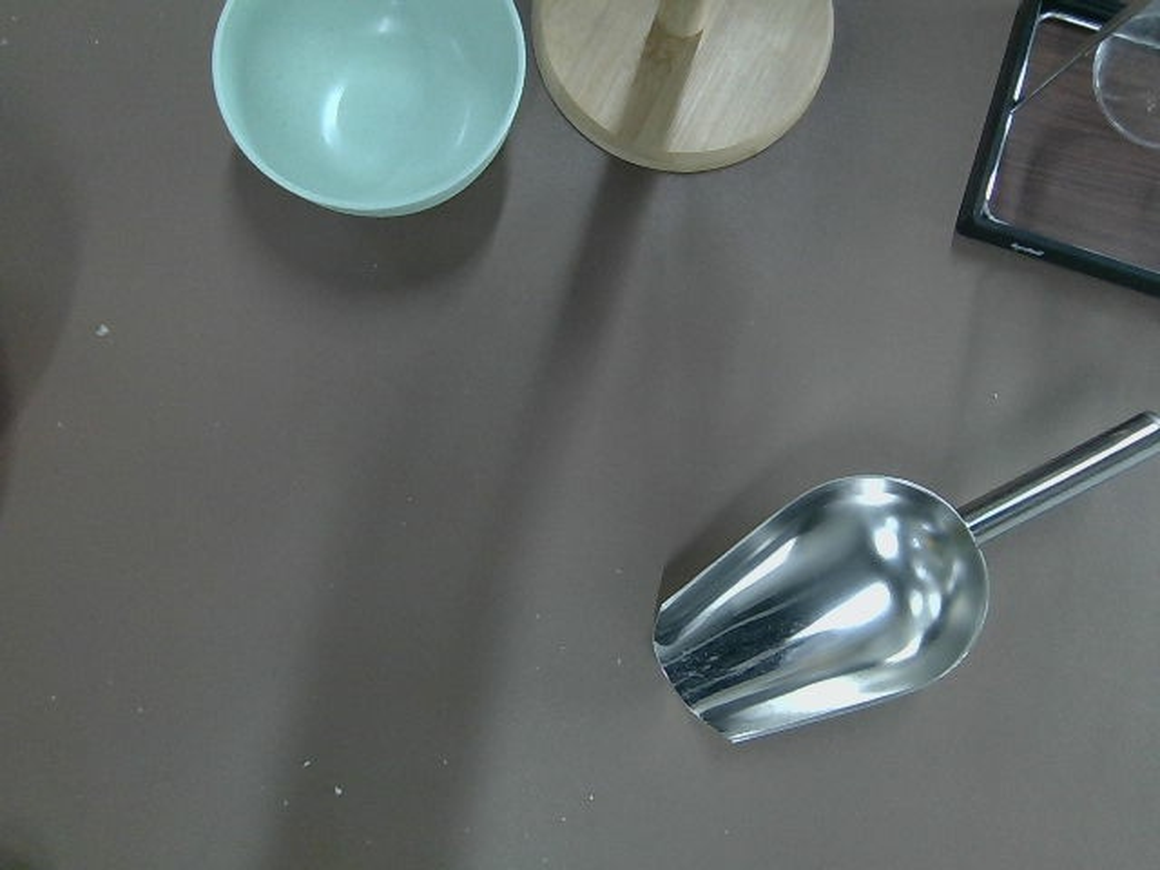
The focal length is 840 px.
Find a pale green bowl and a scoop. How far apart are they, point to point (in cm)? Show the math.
Pale green bowl: pixel (372, 107), depth ≈ 40.8 cm
Scoop: pixel (847, 602), depth ≈ 37.7 cm
Offset across the image ≈ 32.3 cm
Depth offset = 40.8 - 37.7 = 3.1 cm
Distance = sqrt(offset across the image^2 + depth offset^2) = sqrt(32.3^2 + 3.1^2) = 32.4 cm
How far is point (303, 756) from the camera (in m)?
0.39
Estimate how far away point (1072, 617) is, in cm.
40.2
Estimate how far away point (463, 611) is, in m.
0.40
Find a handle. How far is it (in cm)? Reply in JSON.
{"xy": [1126, 444], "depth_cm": 35.3}
